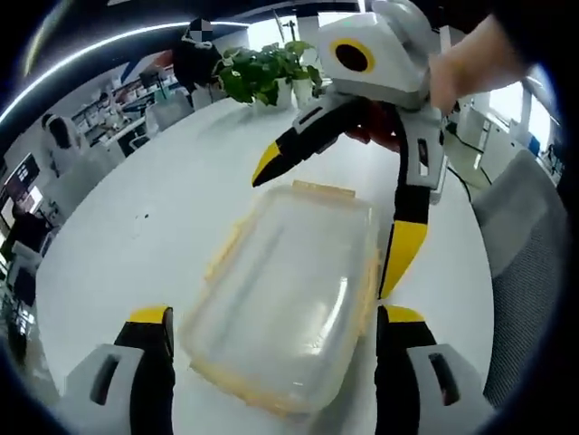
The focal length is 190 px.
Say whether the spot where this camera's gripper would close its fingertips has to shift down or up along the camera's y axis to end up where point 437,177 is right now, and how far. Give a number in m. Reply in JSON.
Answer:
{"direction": "up", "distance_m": 0.076}

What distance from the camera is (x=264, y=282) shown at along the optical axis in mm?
198

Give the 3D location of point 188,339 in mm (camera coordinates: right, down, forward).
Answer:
(-102, 128, 157)

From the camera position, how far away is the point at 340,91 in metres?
0.139

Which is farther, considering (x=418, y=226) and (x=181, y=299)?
(x=181, y=299)

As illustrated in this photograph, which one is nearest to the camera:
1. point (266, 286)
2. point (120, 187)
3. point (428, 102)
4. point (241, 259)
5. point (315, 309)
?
point (428, 102)

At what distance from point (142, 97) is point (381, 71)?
16.920 feet

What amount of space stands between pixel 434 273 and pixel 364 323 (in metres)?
0.110

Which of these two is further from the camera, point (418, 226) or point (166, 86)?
point (166, 86)

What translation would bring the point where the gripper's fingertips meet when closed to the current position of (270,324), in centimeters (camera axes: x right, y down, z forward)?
(-1.1, 5.1, 4.1)

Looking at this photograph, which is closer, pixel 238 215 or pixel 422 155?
pixel 422 155

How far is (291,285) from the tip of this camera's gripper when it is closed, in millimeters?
72

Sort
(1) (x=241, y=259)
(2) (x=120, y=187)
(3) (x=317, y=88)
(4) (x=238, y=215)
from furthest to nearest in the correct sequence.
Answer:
(3) (x=317, y=88) → (2) (x=120, y=187) → (4) (x=238, y=215) → (1) (x=241, y=259)

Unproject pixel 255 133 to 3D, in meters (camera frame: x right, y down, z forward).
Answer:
(-0.079, -0.235, 0.489)

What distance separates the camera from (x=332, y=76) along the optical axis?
0.401ft

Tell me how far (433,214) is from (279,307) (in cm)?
25.9

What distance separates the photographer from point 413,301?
0.155 meters

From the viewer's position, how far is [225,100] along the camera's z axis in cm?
106.4

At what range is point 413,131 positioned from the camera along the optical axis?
9.7cm

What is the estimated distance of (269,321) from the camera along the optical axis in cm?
16.8

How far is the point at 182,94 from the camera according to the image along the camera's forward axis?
1.995 metres

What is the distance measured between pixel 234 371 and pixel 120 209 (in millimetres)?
451

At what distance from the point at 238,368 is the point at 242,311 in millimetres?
62

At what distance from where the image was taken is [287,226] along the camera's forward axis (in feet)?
0.816

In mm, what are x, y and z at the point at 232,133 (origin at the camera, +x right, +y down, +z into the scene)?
(-153, -255, 519)

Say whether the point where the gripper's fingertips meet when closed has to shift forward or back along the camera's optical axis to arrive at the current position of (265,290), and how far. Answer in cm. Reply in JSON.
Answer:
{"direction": "forward", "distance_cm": 6.7}

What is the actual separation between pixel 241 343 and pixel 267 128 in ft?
1.694
